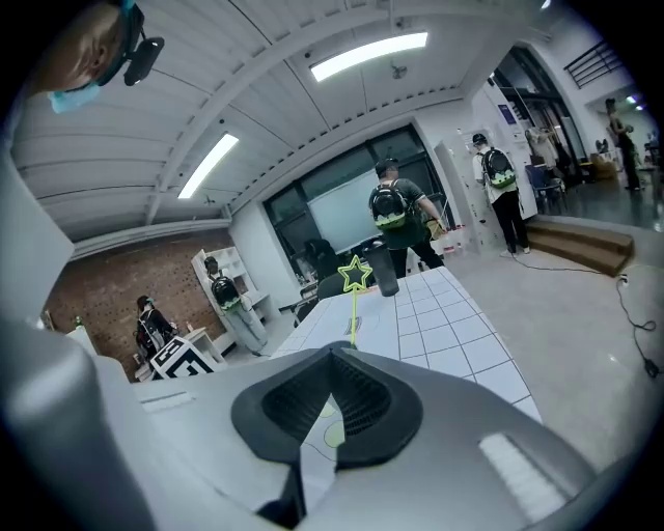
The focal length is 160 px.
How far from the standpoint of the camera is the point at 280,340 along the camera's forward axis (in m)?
2.287

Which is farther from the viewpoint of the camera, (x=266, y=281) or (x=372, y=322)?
(x=266, y=281)

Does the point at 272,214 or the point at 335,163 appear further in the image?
the point at 272,214

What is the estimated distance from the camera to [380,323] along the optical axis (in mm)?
413

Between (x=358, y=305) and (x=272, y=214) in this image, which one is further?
(x=272, y=214)

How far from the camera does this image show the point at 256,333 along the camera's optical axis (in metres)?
2.266

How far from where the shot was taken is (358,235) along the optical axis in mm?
3078

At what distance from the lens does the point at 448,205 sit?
7.661 feet

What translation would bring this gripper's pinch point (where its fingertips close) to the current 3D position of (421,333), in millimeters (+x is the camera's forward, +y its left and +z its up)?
(195, -202, -87)

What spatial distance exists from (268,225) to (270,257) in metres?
0.706

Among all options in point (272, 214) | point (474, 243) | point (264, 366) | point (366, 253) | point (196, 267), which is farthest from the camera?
point (272, 214)

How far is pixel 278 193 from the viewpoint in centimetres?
320.9

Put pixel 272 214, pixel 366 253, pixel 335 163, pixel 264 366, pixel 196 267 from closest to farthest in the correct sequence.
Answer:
pixel 264 366 < pixel 366 253 < pixel 196 267 < pixel 335 163 < pixel 272 214

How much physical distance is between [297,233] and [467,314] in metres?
3.422

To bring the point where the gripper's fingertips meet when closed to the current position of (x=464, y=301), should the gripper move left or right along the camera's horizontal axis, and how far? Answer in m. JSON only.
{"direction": "right", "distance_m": 0.332}

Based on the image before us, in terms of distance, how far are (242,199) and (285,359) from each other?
387.1 centimetres

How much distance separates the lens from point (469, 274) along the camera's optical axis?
64.91 inches

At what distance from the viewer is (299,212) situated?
10.480 feet

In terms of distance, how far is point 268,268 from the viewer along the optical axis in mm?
3376

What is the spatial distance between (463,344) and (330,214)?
10.321 feet

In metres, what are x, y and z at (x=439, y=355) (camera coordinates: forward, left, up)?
(0.229, -0.192, -0.154)

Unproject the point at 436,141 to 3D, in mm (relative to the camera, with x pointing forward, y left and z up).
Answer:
(1892, -1734, 2138)

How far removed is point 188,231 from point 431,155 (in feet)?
15.569

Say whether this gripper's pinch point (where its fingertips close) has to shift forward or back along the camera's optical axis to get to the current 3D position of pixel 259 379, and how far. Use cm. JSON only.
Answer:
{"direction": "back", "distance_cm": 4.4}

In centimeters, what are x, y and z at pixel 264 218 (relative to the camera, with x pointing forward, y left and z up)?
(313.3, 146.9, 110.5)

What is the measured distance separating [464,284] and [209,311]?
406.7 cm

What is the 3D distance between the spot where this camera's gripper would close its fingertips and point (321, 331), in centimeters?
43.1
